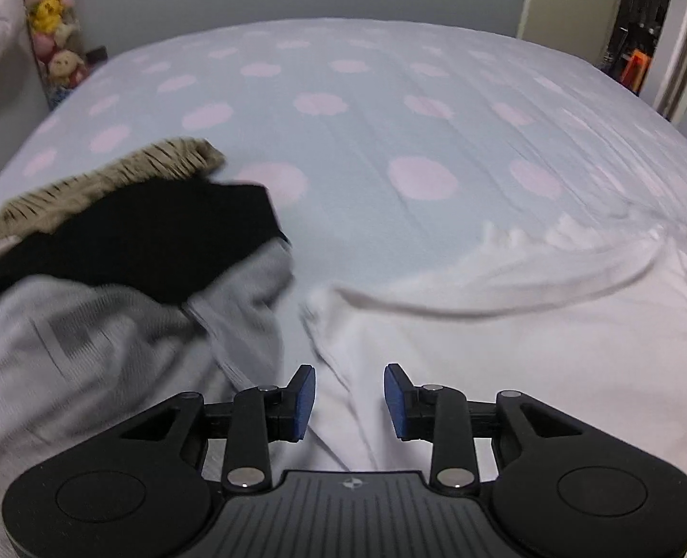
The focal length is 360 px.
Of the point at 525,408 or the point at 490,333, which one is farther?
the point at 490,333

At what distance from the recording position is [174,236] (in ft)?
0.72

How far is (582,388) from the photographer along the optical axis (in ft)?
0.66

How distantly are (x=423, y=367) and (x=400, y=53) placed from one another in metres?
0.66

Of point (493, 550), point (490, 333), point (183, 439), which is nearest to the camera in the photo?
point (493, 550)

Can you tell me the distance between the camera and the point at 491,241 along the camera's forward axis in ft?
0.93

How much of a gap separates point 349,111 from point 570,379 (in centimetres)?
38.7

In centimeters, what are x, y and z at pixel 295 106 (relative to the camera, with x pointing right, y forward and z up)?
(-6.3, 42.2, 22.5)

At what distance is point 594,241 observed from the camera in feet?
0.98

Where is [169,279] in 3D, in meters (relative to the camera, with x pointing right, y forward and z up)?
(-0.104, 0.195, 0.000)

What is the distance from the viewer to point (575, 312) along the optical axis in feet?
0.80

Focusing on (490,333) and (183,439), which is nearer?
(183,439)

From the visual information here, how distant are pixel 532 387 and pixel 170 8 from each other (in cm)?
194.6

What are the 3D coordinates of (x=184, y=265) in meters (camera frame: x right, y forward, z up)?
(-0.098, 0.204, 0.009)

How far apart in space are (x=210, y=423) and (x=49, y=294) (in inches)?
5.95

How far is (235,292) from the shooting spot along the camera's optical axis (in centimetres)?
20.9

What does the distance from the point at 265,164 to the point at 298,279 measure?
0.493ft

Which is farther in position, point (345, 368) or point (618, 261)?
point (618, 261)

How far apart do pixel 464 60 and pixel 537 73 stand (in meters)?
0.21

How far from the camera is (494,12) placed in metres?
1.36

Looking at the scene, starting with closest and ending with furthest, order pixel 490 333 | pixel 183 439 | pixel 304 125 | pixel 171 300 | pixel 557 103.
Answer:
pixel 183 439, pixel 171 300, pixel 490 333, pixel 304 125, pixel 557 103

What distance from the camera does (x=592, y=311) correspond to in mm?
245

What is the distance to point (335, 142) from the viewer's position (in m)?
0.37
